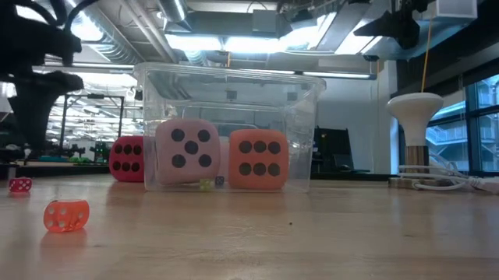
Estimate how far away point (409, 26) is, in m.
0.443
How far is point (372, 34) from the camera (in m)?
0.440
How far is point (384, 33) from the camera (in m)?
0.434
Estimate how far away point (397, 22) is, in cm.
42.9
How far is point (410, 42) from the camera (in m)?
0.442
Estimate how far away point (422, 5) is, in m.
0.392
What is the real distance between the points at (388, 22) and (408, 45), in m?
0.055
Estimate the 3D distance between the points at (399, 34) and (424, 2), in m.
0.054
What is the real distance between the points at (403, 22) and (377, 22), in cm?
4.0
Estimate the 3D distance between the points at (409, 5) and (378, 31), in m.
0.054
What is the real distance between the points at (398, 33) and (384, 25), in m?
0.027
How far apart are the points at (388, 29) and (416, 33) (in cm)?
4.9
